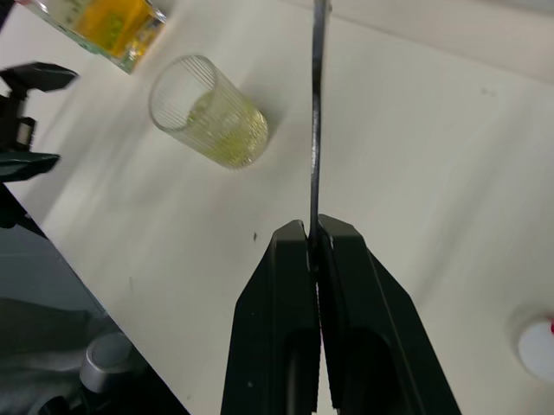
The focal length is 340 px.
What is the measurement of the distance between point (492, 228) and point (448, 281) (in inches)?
1.97

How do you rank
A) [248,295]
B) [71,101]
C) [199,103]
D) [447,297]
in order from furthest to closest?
[71,101] > [199,103] > [447,297] > [248,295]

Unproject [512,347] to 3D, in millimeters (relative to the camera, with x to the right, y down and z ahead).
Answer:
(158, 96, 225)

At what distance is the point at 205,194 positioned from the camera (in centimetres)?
35.2

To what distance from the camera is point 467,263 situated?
248mm

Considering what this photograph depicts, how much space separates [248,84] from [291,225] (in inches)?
12.13

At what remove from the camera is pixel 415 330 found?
61mm

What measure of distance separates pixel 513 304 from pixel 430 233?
0.233 feet

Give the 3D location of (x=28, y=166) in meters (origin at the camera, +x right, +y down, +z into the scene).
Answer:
(-0.226, -0.035, 0.306)

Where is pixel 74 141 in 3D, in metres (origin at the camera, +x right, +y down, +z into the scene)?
(-0.268, -0.084, 0.450)

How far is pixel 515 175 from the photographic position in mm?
250

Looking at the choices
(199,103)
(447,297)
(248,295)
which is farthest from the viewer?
(199,103)

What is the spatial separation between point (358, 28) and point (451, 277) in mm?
243

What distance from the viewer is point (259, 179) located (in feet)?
1.096

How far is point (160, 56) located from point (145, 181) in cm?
16.8

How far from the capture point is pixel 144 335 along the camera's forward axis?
336mm

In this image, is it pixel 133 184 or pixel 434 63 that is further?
pixel 133 184

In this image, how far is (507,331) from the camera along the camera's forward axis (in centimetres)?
22.8

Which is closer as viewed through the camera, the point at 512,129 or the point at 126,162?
the point at 512,129

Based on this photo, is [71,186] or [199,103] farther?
[71,186]

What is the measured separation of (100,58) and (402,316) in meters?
0.540

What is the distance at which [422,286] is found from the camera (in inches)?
10.07

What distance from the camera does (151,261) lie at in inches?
14.00
